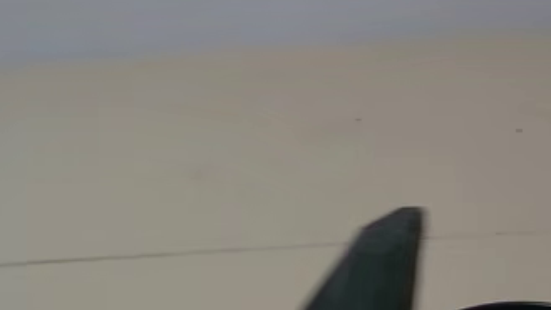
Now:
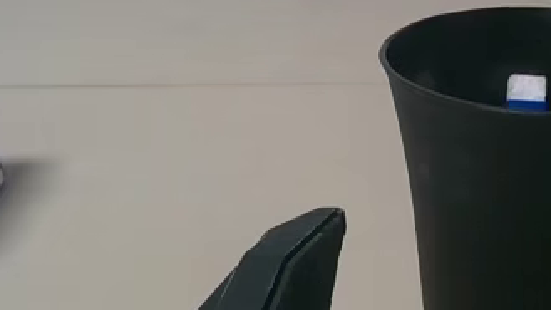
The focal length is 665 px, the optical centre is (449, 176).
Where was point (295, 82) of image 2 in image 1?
[300, 243]
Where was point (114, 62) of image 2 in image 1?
[123, 223]
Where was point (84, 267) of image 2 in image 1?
out of view
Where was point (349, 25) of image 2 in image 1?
[354, 160]
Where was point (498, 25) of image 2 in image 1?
out of view
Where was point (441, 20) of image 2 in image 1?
out of view
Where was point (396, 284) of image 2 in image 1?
out of view
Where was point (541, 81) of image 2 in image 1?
out of view
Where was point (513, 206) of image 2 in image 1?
out of view
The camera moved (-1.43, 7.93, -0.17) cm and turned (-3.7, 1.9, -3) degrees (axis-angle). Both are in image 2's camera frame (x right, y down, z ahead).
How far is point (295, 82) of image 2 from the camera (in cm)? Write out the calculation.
Same point in image 1: (300, 243)
Lens distortion: small
Corrected for the turn = (300, 243) rotated by (3.7, -1.9, 3) degrees = (275, 192)
Shift in y = 192 - 82 = 110 px
Pixels from centre = 192 - 176 = 16 px
Depth = (focal length * move down - pixels from centre * move ahead) / shift = (665 * 7.93 - 16 * (-0.17)) / 110 = (5273.45 - (-2.72)) / 110 = 5276.17 / 110 = 48.0 cm
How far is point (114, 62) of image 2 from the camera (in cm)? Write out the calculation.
Same point in image 1: (123, 223)
Lens distortion: small
Corrected for the turn = (123, 223) rotated by (3.7, -1.9, 3) degrees = (95, 162)
Shift in y = 162 - 62 = 100 px
Pixels from centre = 162 - 176 = -14 px
Depth = (focal length * move down - pixels from centre * move ahead) / shift = (665 * 7.93 - (-14) * (-0.17)) / 100 = (5273.45 - 2.38) / 100 = 5271.07 / 100 = 52.7 cm
